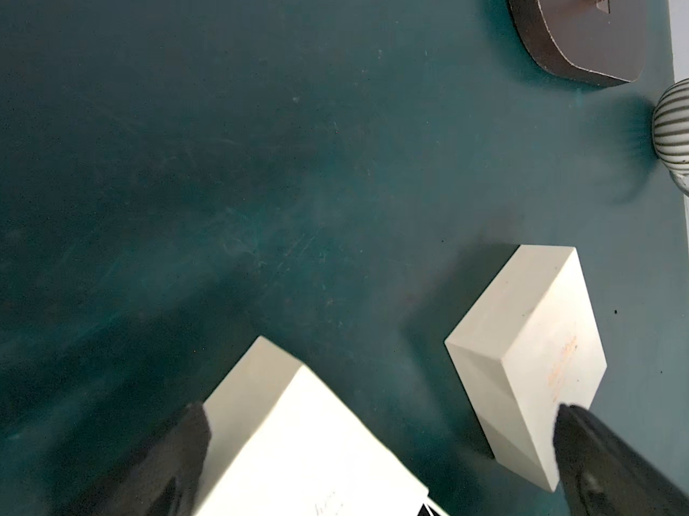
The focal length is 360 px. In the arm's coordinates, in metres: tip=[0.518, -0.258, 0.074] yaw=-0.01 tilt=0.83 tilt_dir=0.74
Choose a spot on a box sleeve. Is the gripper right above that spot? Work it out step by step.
Box sleeve: at (297, 447)
Spot straight below the gripper: (341, 402)
Offset right in the picture: about -0.014 m
Offset up in the picture: about -0.008 m
Picture right, in the arm's axes = (cos(yaw), sin(yaw)) = (cos(-0.01), sin(-0.01)) = (1.000, -0.010)
Picture up, in the arm's axes = (-sin(yaw), cos(yaw)) = (0.010, 1.000)
Move = offset right * picture right + offset up * picture up = -0.014 * (1.000, -0.010) + (-0.008) * (0.010, 1.000) = (-0.014, -0.008) m
New position = tip + move = (0.518, -0.258) + (-0.014, -0.008) = (0.504, -0.266) m
Distance to move = sqrt((-0.014)^2 + (-0.008)^2) = 0.016 m
Lined up (within 0.02 m)? 0.016 < 0.02, so yes
